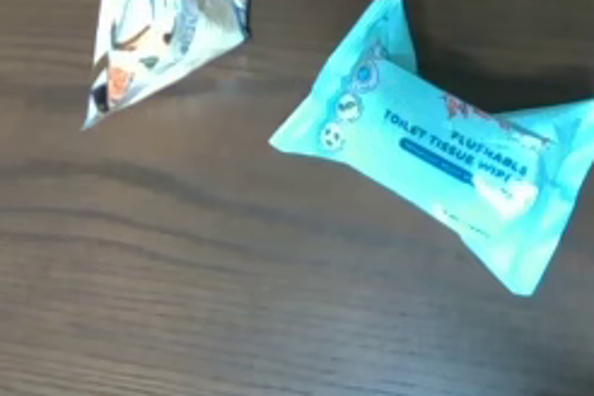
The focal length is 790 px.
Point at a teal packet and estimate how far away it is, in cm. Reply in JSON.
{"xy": [486, 167], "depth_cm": 30.9}
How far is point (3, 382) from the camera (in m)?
0.406
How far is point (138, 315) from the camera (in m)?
0.390
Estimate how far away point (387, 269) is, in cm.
35.7
